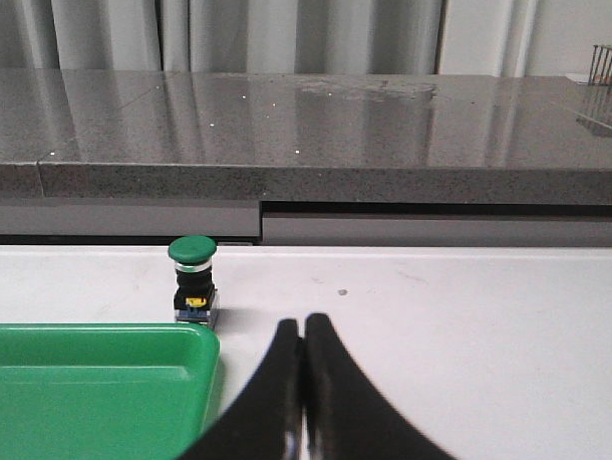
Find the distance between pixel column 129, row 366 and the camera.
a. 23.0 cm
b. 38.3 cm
b
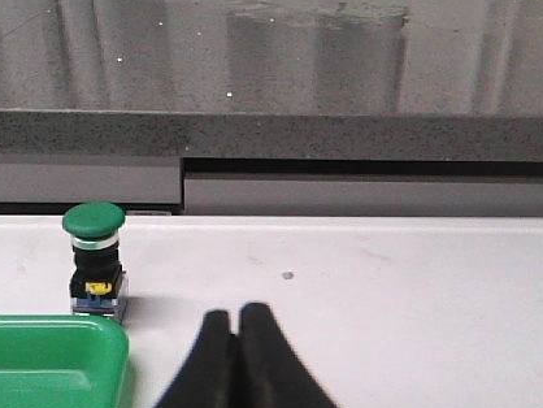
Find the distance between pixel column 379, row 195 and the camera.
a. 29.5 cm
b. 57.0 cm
b
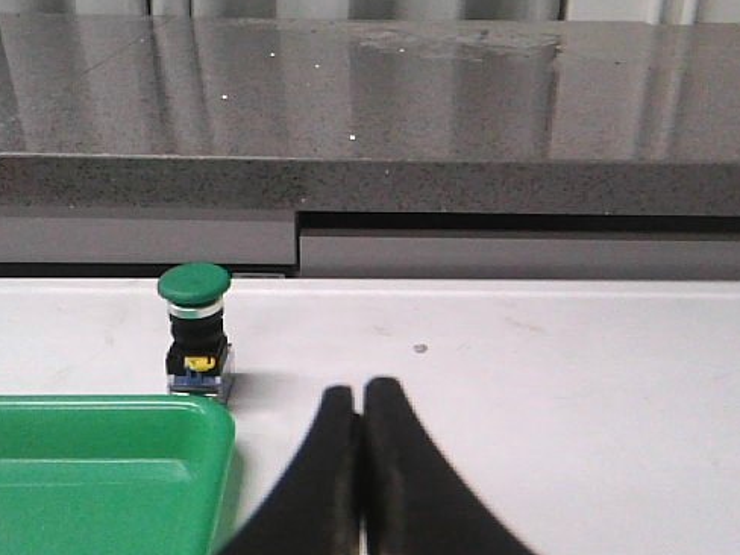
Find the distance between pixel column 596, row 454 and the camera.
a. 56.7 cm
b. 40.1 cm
b
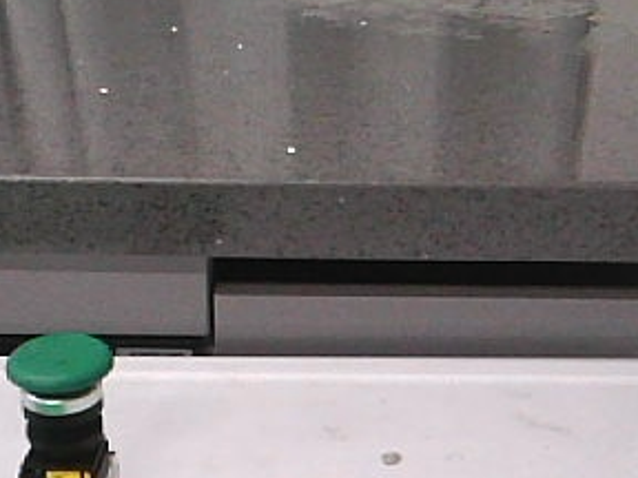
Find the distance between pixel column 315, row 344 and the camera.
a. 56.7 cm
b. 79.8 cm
a
